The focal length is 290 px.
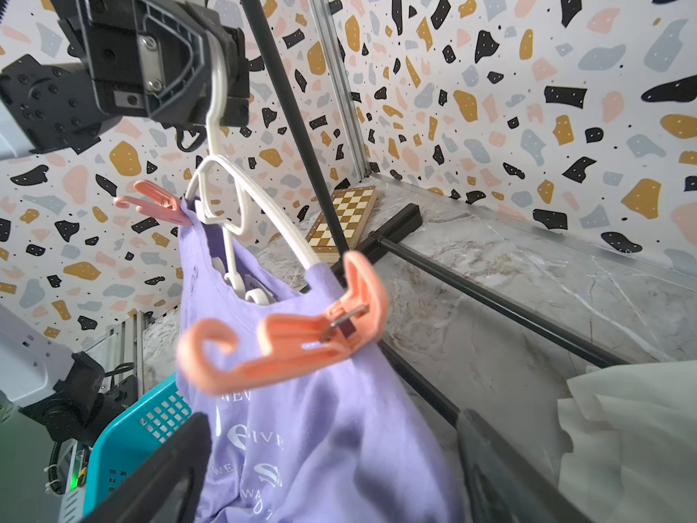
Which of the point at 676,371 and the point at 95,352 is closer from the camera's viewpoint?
the point at 676,371

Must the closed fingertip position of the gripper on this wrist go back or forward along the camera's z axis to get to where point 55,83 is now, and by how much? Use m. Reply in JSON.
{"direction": "forward", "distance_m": 0.125}

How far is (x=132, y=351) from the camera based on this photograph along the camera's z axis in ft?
2.04

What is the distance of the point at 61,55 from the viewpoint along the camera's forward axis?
501 mm

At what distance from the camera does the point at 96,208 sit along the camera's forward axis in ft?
1.98

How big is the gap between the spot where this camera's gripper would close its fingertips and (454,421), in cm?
30.7

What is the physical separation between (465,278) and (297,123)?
35.2 centimetres

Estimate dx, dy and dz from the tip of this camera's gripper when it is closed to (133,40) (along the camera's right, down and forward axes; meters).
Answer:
(-0.135, -0.184, 0.087)

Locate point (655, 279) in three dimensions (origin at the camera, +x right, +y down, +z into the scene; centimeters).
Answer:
(40.8, 2.2, 41.1)

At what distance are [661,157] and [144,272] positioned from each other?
0.96 meters

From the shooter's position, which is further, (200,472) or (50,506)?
(50,506)

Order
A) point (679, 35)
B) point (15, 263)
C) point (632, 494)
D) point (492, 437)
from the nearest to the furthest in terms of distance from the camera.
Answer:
1. point (492, 437)
2. point (632, 494)
3. point (679, 35)
4. point (15, 263)

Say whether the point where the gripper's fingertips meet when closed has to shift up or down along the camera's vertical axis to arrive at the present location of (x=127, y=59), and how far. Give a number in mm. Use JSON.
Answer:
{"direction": "up", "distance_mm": 174}

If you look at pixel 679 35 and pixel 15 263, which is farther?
pixel 15 263

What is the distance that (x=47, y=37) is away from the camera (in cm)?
48.5

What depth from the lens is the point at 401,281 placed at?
0.54 metres

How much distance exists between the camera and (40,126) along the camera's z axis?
233 millimetres

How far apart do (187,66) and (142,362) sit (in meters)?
0.62

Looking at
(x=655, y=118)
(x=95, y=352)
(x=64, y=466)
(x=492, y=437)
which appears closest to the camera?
(x=492, y=437)

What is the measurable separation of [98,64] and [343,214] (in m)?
0.55

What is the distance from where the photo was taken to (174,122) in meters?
0.20

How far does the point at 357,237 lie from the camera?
64.6cm

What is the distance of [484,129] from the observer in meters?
0.55

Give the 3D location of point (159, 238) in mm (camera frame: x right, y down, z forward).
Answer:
(-463, -53, 691)

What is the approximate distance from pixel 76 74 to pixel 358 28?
1.963 ft

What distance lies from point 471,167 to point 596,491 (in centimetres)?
50.4

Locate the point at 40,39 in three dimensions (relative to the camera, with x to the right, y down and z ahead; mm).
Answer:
(-537, -361, 481)
